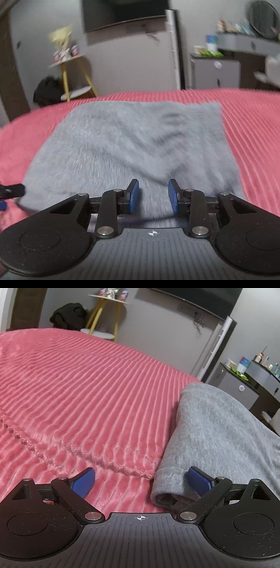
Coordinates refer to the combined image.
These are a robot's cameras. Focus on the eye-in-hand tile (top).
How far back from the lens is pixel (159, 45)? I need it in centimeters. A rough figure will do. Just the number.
156
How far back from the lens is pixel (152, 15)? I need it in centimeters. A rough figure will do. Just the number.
129
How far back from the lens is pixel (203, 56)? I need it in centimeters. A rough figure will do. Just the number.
120
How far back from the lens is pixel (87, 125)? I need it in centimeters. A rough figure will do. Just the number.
26
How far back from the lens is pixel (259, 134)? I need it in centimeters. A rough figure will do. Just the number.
25
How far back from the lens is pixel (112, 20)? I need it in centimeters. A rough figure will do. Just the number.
138
